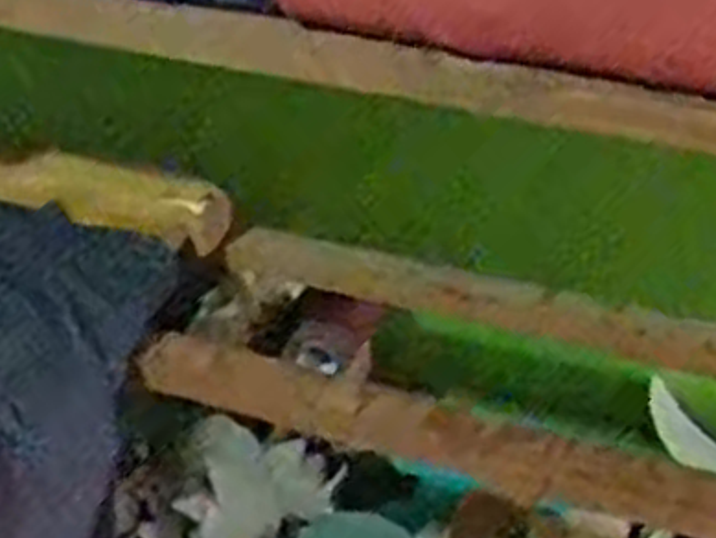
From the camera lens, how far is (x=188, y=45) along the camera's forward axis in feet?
2.366

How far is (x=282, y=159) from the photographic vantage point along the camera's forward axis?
3.112ft

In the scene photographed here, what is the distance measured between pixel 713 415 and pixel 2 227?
1.903ft

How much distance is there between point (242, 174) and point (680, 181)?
0.412 meters

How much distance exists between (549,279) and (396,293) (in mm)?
125

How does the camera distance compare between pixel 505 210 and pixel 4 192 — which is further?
pixel 4 192

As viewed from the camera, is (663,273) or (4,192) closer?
(663,273)

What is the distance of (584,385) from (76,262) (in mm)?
475

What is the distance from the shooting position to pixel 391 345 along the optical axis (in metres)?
1.193

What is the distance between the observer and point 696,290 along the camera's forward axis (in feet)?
2.628

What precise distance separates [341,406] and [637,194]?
9.29 inches

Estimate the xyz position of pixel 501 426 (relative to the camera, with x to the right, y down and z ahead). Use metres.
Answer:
(0.087, 0.095, 0.780)

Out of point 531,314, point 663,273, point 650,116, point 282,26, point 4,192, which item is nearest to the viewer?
point 650,116

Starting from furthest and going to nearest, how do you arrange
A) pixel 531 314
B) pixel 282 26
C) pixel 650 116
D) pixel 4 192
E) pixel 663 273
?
pixel 4 192
pixel 531 314
pixel 663 273
pixel 282 26
pixel 650 116

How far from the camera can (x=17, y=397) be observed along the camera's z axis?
0.828 m

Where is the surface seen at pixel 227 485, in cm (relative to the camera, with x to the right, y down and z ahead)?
(-10.3, 17.1, 102.7)

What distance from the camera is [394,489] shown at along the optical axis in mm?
1049

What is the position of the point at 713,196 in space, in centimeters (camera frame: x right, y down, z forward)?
(19.0, -3.9, 68.0)

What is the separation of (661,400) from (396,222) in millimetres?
318

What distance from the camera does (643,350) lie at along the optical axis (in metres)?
0.864

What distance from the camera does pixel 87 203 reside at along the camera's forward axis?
97.9cm

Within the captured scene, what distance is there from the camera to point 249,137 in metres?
0.959

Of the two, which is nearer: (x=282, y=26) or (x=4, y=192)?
(x=282, y=26)
